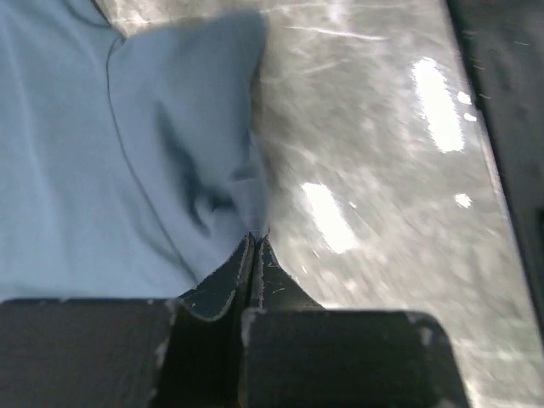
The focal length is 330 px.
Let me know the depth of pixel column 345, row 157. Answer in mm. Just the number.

206

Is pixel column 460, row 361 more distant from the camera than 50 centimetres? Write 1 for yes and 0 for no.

0

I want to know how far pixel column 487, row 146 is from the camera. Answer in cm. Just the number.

18.7

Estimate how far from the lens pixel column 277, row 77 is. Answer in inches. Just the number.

7.7

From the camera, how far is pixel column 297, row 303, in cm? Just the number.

7.9

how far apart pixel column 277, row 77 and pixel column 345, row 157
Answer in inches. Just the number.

2.5

